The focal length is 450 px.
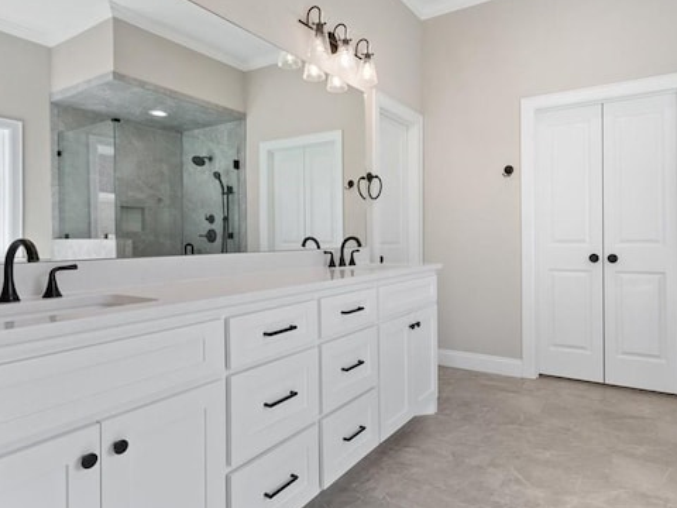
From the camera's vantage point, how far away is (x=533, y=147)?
3202mm

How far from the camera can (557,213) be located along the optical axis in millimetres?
3197

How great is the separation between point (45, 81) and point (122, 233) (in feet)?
1.74

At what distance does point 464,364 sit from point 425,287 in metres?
1.42

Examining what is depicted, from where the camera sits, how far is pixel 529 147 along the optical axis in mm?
3201

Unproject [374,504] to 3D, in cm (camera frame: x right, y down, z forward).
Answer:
(15, 99, 179)

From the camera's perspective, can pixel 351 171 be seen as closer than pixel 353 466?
No

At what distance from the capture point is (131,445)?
1.10 meters

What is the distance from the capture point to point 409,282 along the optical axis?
2290 millimetres

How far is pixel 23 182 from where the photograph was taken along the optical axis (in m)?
1.42

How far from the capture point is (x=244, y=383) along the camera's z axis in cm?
138

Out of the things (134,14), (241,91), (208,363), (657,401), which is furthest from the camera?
(657,401)

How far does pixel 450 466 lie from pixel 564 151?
92.8 inches

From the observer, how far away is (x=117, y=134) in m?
1.65

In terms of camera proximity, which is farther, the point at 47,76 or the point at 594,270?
the point at 594,270

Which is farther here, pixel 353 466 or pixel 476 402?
pixel 476 402

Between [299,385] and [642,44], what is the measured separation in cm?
308

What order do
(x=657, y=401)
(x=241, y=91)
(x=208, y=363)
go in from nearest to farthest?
(x=208, y=363) < (x=241, y=91) < (x=657, y=401)

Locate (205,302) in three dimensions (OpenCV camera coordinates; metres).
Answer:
(-0.36, 0.13, 1.25)

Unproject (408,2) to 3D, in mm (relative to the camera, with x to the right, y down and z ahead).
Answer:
(563, -2010, 3457)

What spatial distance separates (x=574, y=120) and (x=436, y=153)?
1.07 metres

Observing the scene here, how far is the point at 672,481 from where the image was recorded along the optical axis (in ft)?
6.04

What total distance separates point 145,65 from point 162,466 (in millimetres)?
1401
